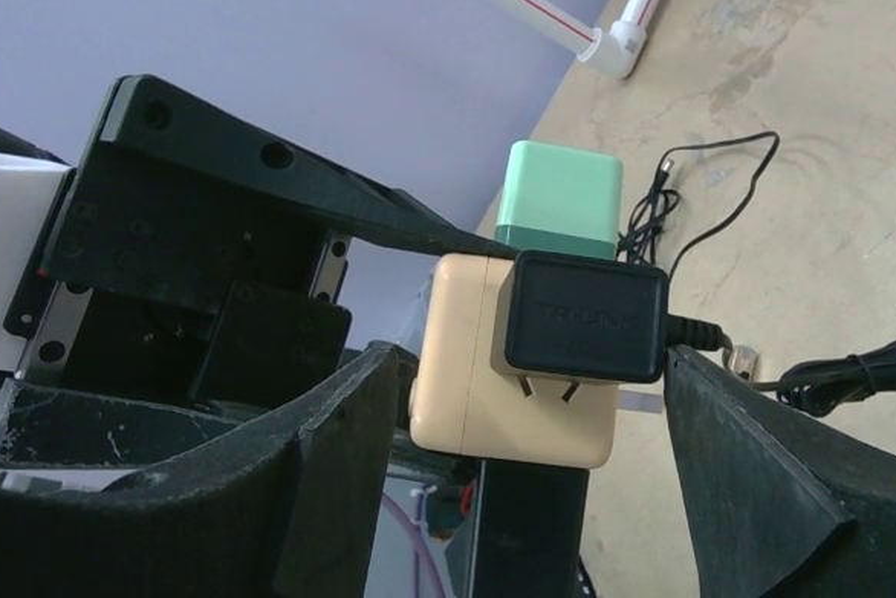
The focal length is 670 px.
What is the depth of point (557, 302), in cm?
14.8
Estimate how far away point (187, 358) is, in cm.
21.3
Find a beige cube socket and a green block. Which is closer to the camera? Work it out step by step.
Beige cube socket: pixel (485, 413), depth ≈ 17.9 cm
Green block: pixel (561, 199), depth ≈ 22.6 cm
Comparison: 17.9 < 22.6
Closer: beige cube socket
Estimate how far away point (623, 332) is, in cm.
14.7
